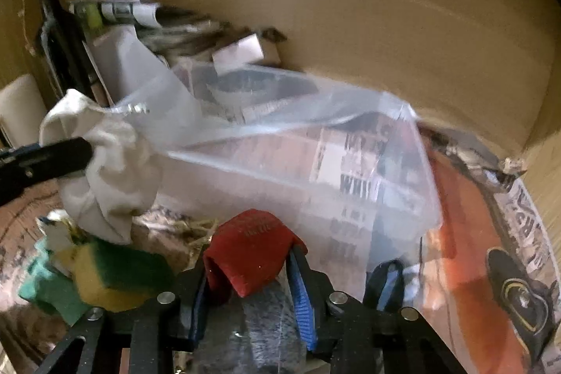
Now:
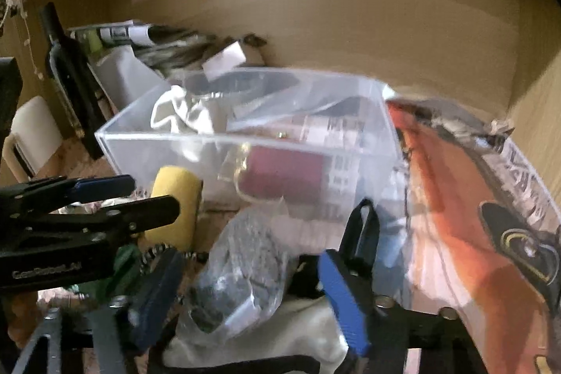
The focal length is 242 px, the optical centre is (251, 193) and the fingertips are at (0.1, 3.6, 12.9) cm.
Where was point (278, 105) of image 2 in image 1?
[293, 113]
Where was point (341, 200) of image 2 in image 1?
[358, 239]
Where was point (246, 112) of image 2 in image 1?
[257, 116]
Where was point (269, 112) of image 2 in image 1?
[283, 119]
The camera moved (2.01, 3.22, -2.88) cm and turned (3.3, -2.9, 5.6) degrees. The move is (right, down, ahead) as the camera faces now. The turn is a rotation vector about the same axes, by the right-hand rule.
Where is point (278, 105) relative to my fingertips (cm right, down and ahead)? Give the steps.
In image 1: (293, 113)
Lens distortion: small
Corrected for the turn = (293, 113) rotated by (-3.3, 2.9, -5.6) degrees = (298, 123)
Shift in x = 298 - 278 = 20 px
Pixels from centre = 298 - 251 = 47 px
Depth = (focal length * move right - pixels from centre * move ahead) / shift = (242 * 2.01 - 47 * (-2.88)) / 20 = (486.42 - (-135.36)) / 20 = 621.78 / 20 = 31.1 cm
Right of the camera: about 3.7 cm
Down from the camera: about -11.9 cm
Offset = (right, down, depth) - fingertips = (3.7, -11.9, 31.1) - (0.1, 3.6, 12.9) = (3.6, -15.5, 18.2) cm
Between the fingers? no
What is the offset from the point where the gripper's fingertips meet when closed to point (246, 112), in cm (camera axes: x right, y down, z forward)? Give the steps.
In image 1: (257, 116)
Lens distortion: small
Corrected for the turn = (257, 116) rotated by (-3.3, 2.9, -5.6) degrees = (262, 130)
Shift in y = 130 - 112 = 18 px
Pixels from centre = 130 - 193 = -63 px
Depth = (focal length * move down - pixels from centre * move ahead) / shift = (242 * 3.22 - (-63) * (-2.88)) / 18 = (779.24 - 181.44) / 18 = 597.8 / 18 = 33.2 cm
Right of the camera: about -0.6 cm
Down from the camera: about -11.5 cm
Offset = (right, down, depth) - fingertips = (-0.6, -11.5, 33.2) - (0.1, 3.6, 12.9) = (-0.7, -15.1, 20.3) cm
Between the fingers? no
